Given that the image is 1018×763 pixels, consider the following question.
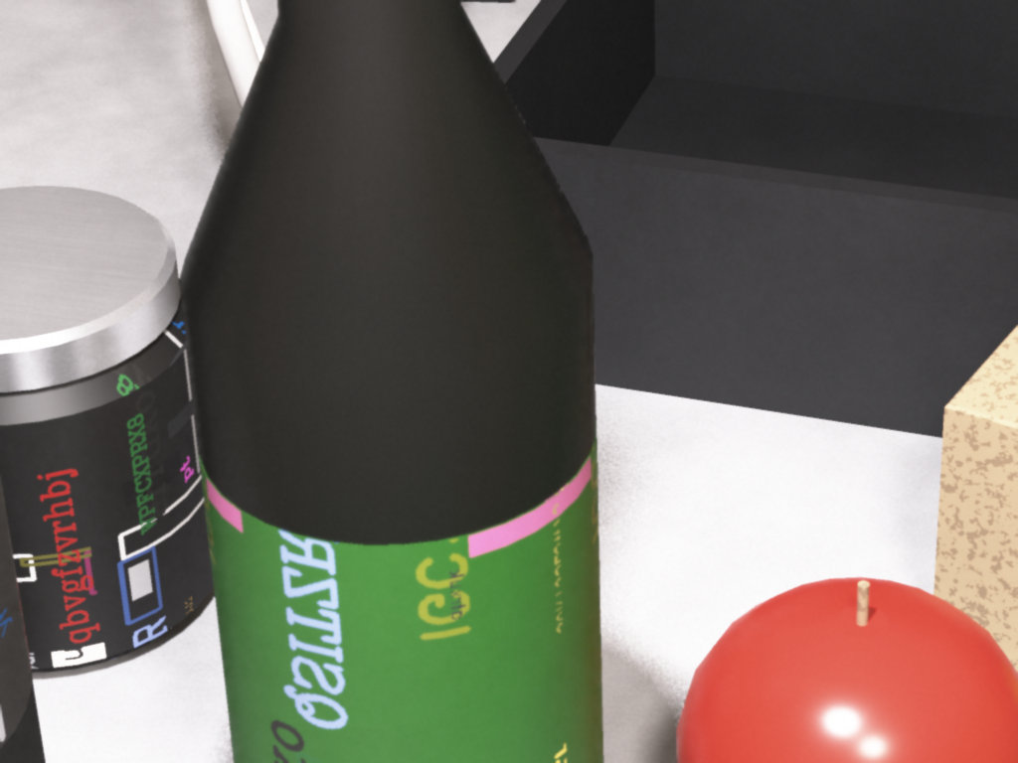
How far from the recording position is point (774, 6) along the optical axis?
95.6 centimetres

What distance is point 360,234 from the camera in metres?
0.481

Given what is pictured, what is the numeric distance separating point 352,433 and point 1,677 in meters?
0.169

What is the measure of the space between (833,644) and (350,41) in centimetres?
19.4

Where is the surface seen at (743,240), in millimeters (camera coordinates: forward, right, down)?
(781, 65, -39)

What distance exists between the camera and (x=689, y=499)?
0.773 metres

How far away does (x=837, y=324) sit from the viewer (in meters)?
0.786

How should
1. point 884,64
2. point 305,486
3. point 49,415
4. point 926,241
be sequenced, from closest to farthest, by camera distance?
1. point 305,486
2. point 49,415
3. point 926,241
4. point 884,64

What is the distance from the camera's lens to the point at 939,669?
23.48 inches

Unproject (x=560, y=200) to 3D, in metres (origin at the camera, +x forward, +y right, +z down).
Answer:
(0.509, 0.009, -0.033)

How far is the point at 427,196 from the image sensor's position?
48.2 centimetres

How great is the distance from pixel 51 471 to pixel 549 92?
25.1 centimetres

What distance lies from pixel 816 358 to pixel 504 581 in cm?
29.5

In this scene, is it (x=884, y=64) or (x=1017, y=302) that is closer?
(x=1017, y=302)

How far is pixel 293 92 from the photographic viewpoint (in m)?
0.482

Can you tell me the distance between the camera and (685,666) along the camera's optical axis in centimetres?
71.2

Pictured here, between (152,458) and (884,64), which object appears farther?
(884,64)

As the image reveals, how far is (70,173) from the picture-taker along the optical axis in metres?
0.945

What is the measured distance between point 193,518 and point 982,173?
32.5cm

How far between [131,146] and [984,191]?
0.288 meters

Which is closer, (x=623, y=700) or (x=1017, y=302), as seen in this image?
(x=623, y=700)

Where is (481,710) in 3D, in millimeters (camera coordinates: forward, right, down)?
(529, -5, 62)

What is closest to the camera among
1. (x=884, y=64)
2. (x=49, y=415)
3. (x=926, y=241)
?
(x=49, y=415)
